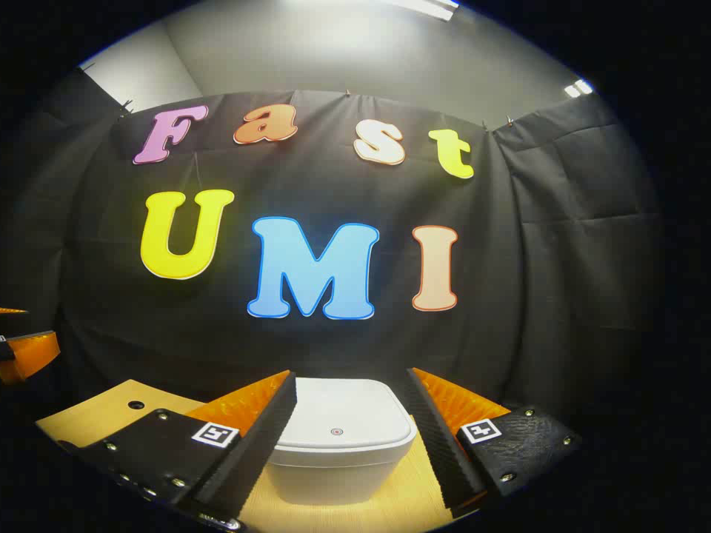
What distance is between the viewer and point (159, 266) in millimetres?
495

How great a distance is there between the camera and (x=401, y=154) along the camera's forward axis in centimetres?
71.9

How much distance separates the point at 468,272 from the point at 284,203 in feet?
2.100

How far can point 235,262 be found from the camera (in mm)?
570

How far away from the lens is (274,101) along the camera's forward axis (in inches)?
24.50

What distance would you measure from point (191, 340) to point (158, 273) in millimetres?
236

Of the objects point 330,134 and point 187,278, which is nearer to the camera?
point 187,278

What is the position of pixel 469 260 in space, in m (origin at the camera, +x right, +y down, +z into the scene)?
(0.399, -0.024, 0.754)

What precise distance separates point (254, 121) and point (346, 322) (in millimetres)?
801

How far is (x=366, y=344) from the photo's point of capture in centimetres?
63.6

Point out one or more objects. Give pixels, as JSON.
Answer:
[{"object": "white desktop bin", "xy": [338, 443]}]

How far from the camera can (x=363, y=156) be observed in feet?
2.246

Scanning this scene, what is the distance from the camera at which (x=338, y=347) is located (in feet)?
2.021

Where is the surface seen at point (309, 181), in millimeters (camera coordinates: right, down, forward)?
(-132, -281, 640)

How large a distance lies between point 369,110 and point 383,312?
0.823m

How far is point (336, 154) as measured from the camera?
0.666m

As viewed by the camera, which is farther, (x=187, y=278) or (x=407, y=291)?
(x=407, y=291)
